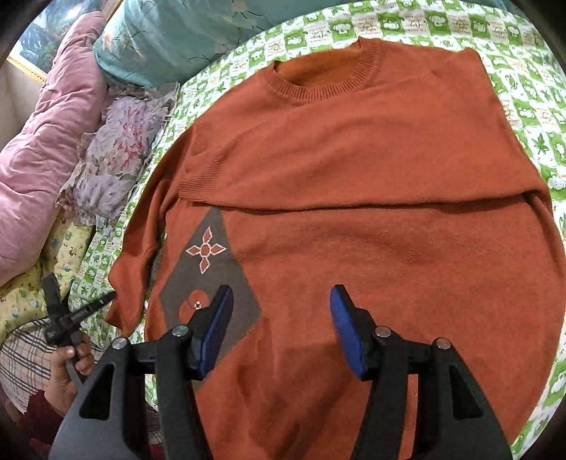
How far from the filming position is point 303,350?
0.164 meters

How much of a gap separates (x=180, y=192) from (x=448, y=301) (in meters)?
0.359

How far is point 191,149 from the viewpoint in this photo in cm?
32.2

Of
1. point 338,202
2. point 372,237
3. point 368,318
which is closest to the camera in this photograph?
point 368,318

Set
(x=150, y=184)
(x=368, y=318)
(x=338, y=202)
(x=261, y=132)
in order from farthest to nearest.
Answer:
(x=150, y=184) → (x=261, y=132) → (x=338, y=202) → (x=368, y=318)

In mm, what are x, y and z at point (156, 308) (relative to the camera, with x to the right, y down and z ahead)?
(-182, 109, 269)

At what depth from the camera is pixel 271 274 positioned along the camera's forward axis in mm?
203

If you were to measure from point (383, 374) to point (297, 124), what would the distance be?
26.3cm

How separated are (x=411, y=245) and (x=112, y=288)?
547mm

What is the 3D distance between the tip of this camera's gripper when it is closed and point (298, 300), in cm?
5.9

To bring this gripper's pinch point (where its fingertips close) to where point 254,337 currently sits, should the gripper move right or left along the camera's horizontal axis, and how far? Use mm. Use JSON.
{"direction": "left", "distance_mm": 26}

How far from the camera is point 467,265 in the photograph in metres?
0.120

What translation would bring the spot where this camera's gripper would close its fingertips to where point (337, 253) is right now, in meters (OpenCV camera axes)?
(0.047, -0.020, 0.050)

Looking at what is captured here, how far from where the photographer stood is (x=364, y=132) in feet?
0.641

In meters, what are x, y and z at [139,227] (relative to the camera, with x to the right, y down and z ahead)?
(-0.260, -0.012, 0.343)

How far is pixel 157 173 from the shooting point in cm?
34.0

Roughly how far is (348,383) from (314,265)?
10.6cm

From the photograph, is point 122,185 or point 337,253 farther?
point 122,185

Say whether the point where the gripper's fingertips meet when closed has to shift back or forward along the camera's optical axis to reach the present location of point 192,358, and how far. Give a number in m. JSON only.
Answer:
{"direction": "back", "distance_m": 0.062}

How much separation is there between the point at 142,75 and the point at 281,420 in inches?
29.10

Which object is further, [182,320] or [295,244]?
[182,320]

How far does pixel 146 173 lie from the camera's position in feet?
1.460

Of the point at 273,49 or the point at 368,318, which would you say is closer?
the point at 368,318

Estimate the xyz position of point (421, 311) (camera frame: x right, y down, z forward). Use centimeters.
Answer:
(10.6, 5.9, 13.2)

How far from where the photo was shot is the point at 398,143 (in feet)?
0.564

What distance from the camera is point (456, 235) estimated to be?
130mm

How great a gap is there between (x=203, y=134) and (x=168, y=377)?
1.164ft
